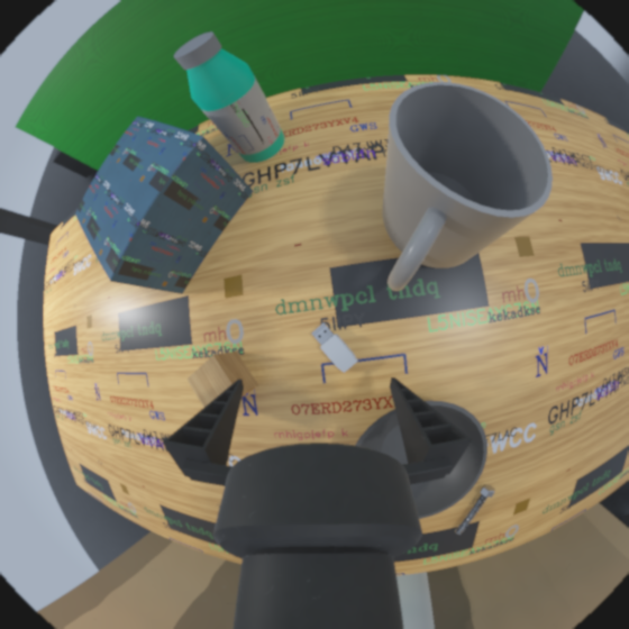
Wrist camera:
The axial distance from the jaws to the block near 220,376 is 0.017 metres.
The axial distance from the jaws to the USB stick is 0.034 metres.
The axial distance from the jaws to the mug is 0.057 metres.
